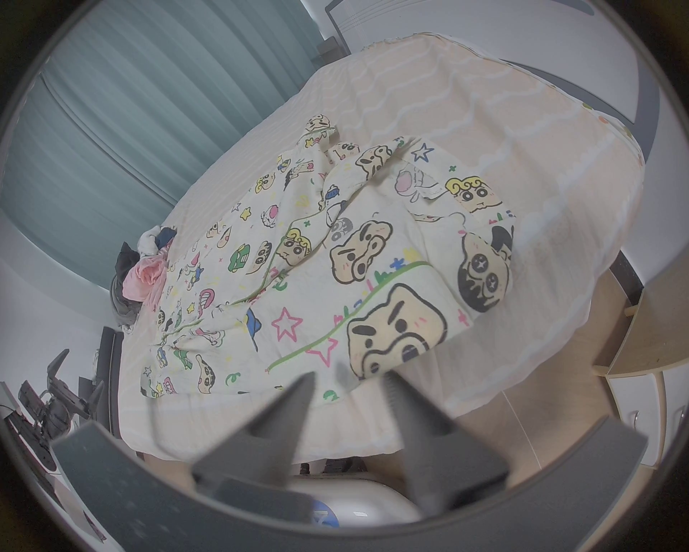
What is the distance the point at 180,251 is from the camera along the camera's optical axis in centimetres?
44.0

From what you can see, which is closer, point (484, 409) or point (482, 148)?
point (484, 409)

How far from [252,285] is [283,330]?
97 mm

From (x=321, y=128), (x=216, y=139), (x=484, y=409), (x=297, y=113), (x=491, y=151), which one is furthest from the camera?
(x=216, y=139)

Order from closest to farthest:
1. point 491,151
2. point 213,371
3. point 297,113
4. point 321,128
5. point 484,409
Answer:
point 484,409, point 491,151, point 213,371, point 321,128, point 297,113

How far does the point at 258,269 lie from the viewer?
0.214 m

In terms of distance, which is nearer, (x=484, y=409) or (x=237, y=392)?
(x=484, y=409)

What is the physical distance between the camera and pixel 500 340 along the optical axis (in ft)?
0.319

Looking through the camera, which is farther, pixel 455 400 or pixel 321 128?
pixel 321 128

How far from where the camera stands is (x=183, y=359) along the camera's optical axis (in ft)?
0.648

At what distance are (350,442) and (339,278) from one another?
128mm

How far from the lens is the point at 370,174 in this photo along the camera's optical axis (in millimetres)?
177

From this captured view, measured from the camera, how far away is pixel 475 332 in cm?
10.4

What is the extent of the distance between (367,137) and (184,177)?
5.512ft

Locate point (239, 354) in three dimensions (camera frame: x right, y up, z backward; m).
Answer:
(-0.103, -0.077, -0.159)

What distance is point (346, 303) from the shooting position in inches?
4.54

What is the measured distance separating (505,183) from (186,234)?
748 millimetres

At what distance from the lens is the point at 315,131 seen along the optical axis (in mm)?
280

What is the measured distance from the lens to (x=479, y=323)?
10.5 cm

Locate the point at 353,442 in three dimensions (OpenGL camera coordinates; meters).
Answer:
(0.007, -0.128, -0.113)

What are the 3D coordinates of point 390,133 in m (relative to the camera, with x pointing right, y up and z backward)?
(0.066, 0.200, -0.217)

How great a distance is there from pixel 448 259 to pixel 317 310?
0.090 meters

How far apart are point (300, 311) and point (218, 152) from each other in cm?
167.4
